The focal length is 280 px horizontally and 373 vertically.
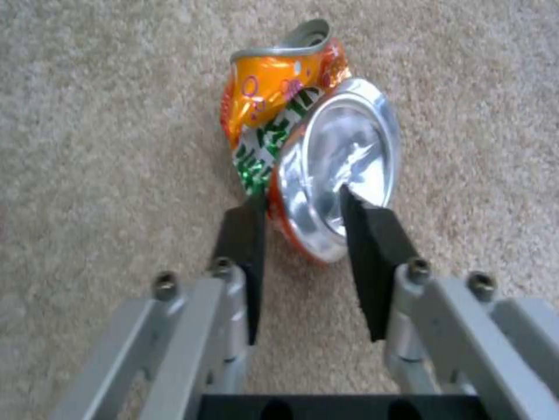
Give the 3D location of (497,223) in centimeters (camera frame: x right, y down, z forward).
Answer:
(13.6, 0.7, 17.3)

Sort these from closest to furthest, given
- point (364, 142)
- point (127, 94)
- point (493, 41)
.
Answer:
point (364, 142) → point (127, 94) → point (493, 41)

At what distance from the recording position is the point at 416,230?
0.544ft

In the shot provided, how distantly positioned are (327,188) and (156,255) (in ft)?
0.300

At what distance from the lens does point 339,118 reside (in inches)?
5.17

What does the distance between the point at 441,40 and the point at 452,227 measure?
0.366ft

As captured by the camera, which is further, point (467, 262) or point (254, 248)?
point (467, 262)

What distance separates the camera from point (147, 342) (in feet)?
0.234

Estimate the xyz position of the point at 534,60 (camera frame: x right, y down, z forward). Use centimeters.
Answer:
(19.5, -8.4, 21.4)

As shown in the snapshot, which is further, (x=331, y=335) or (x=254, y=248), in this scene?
(x=331, y=335)

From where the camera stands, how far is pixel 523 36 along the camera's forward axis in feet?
0.721

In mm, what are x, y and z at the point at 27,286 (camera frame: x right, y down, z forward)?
(-123, 29, 136)

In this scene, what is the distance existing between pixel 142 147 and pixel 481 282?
165 millimetres

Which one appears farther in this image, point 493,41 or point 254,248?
point 493,41

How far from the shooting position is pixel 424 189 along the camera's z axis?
0.570ft

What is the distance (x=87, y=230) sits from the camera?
0.146 metres

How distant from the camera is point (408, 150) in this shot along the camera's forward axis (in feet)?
0.591

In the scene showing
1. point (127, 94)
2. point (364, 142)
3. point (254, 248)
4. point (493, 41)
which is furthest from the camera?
point (493, 41)

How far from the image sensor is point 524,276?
0.165m

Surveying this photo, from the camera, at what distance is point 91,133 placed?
6.33 inches

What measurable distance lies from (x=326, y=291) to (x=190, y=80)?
127mm

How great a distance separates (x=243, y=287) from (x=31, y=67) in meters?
0.179

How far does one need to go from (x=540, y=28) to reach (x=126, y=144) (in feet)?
1.029
